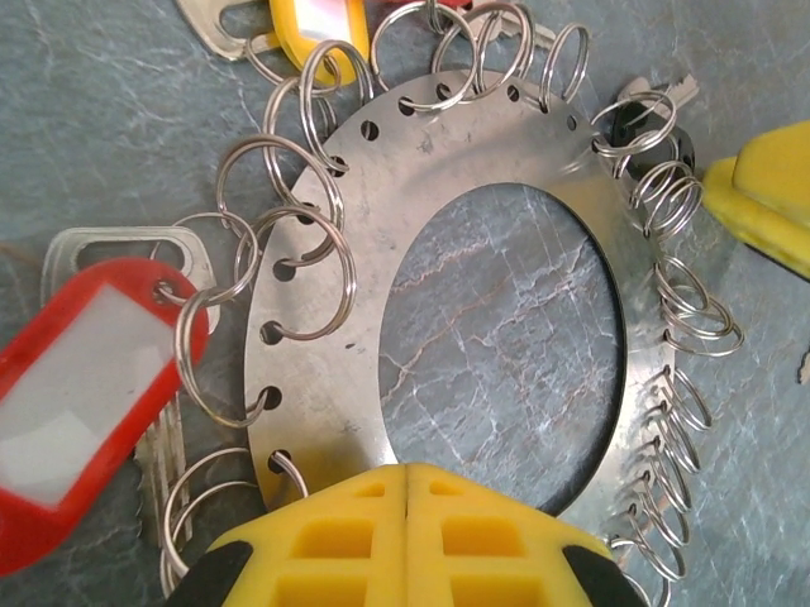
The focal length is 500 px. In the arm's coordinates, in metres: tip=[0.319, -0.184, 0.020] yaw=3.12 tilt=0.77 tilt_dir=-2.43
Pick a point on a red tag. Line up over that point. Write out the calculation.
Red tag: pixel (76, 393)
Where the gripper would land: (372, 473)
Offset right in the image ~ -0.053 m
Offset up in the image ~ 0.023 m
Image right, in the arm's axes = (cos(yaw), sin(yaw)) = (cos(3.12), sin(3.12)) = (-1.000, 0.022)
Image up, in the arm's axes = (-sin(yaw), cos(yaw)) = (-0.022, -1.000)
Move = offset right * image right + offset up * image up = -0.053 * (-1.000, 0.022) + 0.023 * (-0.022, -1.000) = (0.052, -0.024) m
Target = tip + move = (0.319, -0.184) + (0.052, -0.024) = (0.371, -0.208) m
Length of the move = sqrt(0.052**2 + (-0.024)**2) = 0.057 m
Lined up to begin with (within 0.02 m)? 0.057 >= 0.02, so no
